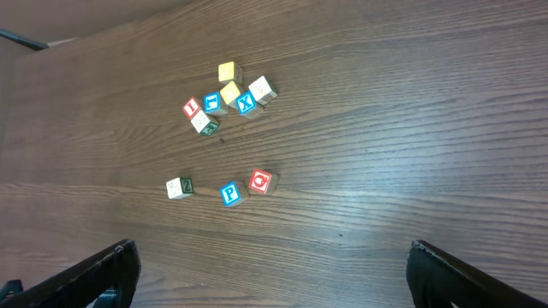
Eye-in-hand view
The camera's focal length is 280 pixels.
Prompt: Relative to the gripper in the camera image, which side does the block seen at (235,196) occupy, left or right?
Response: left

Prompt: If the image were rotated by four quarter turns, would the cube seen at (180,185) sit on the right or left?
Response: left

